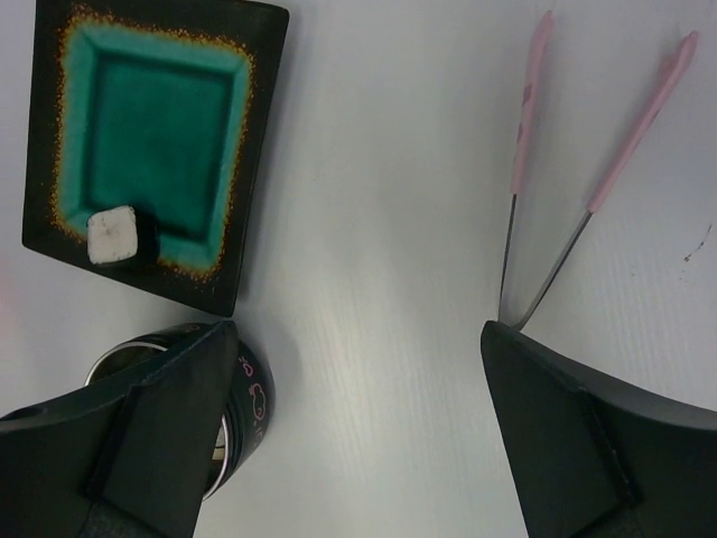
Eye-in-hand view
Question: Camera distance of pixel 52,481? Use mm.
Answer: Approximately 61 millimetres.

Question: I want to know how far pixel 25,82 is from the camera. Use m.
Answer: Approximately 0.359 metres.

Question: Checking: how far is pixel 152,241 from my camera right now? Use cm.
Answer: I'd estimate 32.3 centimetres.

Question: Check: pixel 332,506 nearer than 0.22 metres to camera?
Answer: Nope.

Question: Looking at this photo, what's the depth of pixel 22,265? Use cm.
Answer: Close to 38.8 centimetres.

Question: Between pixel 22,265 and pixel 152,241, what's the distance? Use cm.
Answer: approx 16.3 centimetres

